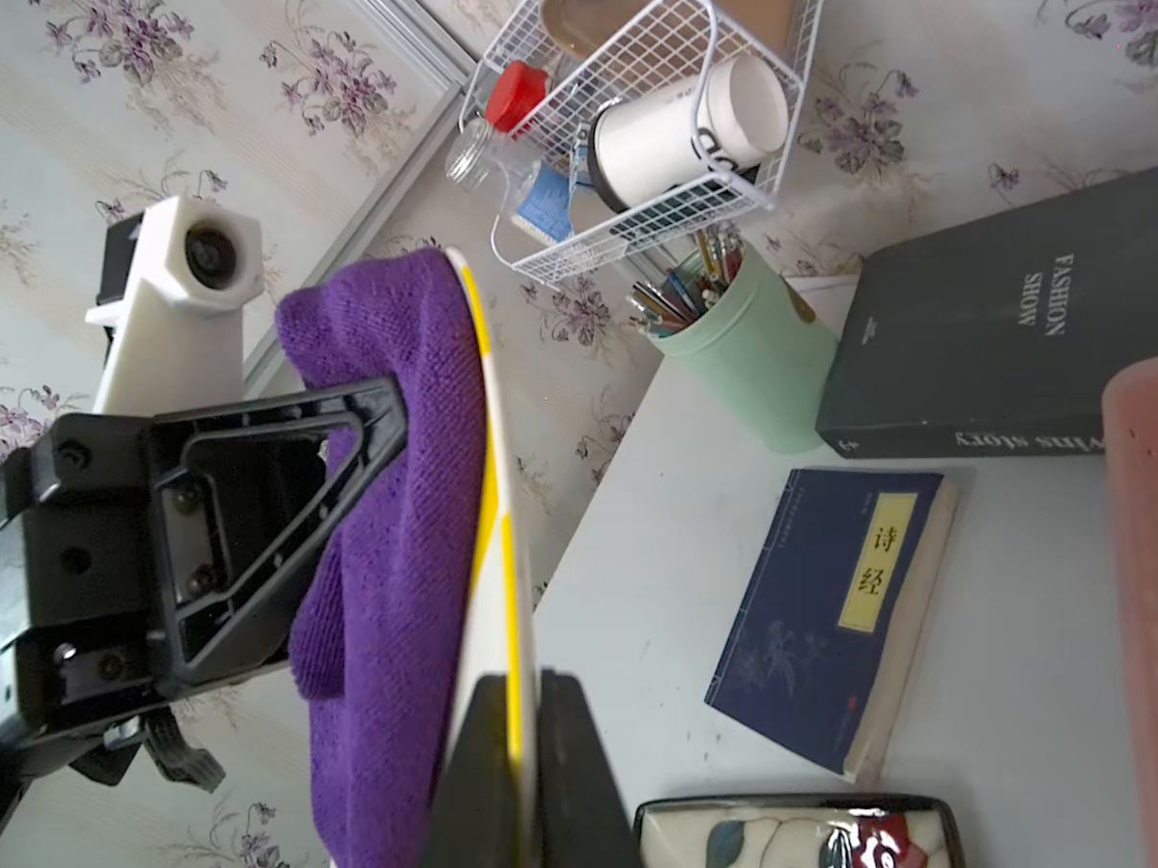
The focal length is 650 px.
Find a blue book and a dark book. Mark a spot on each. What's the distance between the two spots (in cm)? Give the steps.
Blue book: at (807, 683), depth ≈ 42.5 cm
Dark book: at (1001, 312), depth ≈ 43.6 cm
Difference in the image plane ≈ 26.4 cm
Depth difference = 43.6 − 42.5 = 1.1 cm
Total distance = √(difference in the image plane² + depth difference²) = √(26.4² + 1.1²) = 26.4 cm
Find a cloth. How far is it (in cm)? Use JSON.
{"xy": [376, 638], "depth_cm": 13.4}
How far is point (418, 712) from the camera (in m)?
0.126
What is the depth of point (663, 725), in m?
0.507
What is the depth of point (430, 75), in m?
0.763
